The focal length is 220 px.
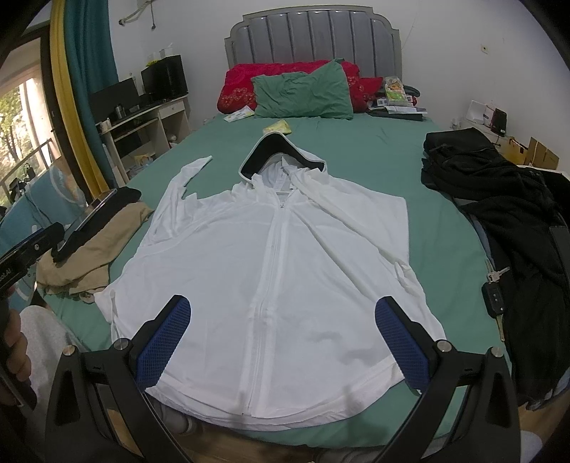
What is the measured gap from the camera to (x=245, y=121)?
1161 mm

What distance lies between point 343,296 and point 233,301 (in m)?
0.16

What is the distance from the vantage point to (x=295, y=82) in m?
1.03

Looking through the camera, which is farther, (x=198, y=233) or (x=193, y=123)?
(x=193, y=123)

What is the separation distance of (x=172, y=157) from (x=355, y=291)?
36.81 inches

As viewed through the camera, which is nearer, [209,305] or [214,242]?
[209,305]

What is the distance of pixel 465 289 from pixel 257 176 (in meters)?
0.51

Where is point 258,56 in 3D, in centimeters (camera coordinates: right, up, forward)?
(-20.3, 149.0, 136.0)

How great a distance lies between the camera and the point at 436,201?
16.49 inches

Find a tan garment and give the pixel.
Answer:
(89,249)

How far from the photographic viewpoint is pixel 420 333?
0.226 feet

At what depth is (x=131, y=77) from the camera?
1.23m

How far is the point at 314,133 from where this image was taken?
0.83 meters

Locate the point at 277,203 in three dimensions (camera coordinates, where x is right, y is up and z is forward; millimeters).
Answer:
(-11, 70, 465)

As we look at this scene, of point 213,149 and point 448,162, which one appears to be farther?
point 213,149

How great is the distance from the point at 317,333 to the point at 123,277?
1.235 ft

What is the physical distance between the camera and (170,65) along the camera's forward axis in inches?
49.71

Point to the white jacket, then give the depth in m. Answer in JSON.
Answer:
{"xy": [271, 271], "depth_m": 0.335}

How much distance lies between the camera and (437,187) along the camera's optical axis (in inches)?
17.54
